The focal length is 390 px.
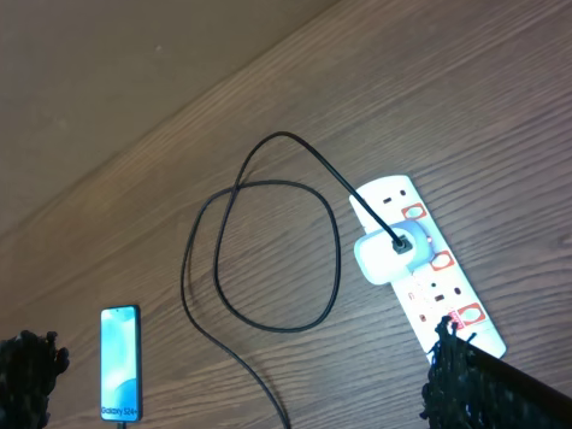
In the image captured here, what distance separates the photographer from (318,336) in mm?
453

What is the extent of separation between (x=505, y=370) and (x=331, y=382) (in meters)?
0.392

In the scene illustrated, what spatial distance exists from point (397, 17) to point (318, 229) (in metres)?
0.276

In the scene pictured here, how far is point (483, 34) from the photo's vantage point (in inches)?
17.54

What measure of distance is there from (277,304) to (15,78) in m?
0.427

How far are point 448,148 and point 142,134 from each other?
0.455 meters

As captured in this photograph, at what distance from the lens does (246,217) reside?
0.519 m

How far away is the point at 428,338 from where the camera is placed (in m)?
0.387

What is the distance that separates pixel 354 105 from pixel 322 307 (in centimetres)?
24.7

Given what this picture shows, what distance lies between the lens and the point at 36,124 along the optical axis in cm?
52.4

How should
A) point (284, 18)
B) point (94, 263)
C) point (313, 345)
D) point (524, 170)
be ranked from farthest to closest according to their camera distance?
point (94, 263), point (284, 18), point (313, 345), point (524, 170)

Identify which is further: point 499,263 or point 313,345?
point 313,345

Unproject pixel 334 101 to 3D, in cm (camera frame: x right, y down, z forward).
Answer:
(5.9, -14.2, 50.1)

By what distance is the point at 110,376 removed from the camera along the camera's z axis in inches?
21.67

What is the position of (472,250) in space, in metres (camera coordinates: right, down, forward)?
(0.184, 0.035, 0.410)

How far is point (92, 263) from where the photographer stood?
62.0 centimetres

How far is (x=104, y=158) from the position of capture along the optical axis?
646 millimetres

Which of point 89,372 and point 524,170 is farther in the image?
point 89,372

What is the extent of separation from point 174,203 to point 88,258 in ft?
0.635

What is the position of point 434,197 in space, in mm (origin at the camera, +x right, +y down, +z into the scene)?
(156, -19, 433)

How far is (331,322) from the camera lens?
45.0 centimetres

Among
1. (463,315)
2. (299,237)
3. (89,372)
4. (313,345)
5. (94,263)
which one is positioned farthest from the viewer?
(94,263)

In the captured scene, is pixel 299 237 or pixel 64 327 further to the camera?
pixel 64 327
